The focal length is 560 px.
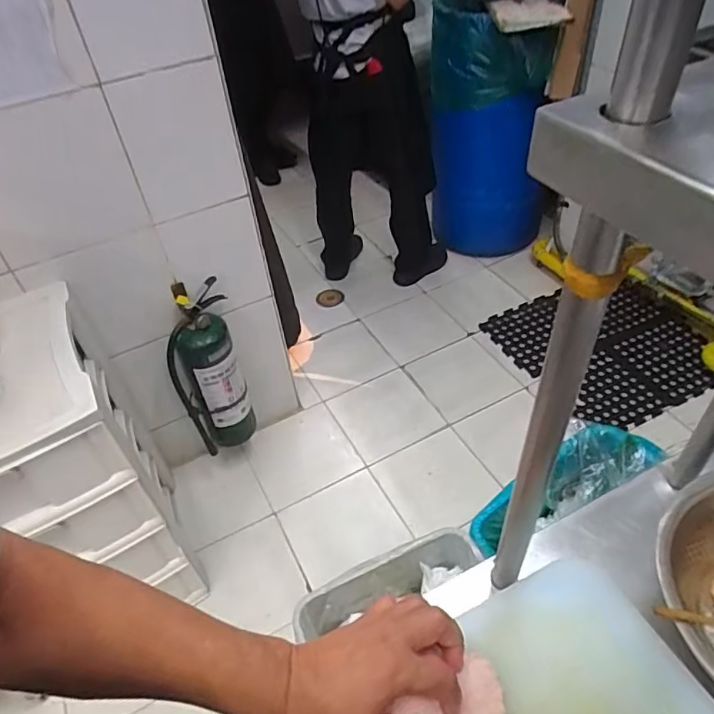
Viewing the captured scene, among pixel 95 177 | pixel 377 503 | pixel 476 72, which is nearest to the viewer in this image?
pixel 95 177

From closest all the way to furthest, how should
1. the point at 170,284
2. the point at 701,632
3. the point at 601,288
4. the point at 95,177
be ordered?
the point at 601,288, the point at 701,632, the point at 95,177, the point at 170,284

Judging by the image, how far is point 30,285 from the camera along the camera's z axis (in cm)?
117.1

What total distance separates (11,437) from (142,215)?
546 millimetres

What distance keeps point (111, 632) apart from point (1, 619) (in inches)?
2.65

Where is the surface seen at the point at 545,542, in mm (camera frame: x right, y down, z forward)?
(201, 198, 598)

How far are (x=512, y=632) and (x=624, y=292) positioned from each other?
5.798ft

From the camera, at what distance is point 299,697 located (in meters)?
0.409

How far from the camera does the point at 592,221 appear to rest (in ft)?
0.898

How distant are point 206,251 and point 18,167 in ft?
1.266

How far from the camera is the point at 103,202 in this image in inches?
46.59

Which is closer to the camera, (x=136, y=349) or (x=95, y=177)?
(x=95, y=177)

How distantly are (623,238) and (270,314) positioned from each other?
1.305 meters

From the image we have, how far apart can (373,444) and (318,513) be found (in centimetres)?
26.5

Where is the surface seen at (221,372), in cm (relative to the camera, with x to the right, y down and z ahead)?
(-33.4, 3.9, 137.5)

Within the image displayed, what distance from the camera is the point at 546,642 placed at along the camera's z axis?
1.642ft

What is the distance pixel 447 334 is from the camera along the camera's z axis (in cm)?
199.8

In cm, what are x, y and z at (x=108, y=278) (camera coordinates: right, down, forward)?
(-54.4, -17.3, 122.6)

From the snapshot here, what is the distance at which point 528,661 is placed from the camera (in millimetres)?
494

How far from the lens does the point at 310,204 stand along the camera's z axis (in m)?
2.527

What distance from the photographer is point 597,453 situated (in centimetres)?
113.8

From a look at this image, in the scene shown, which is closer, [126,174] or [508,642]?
[508,642]

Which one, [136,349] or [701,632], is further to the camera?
[136,349]
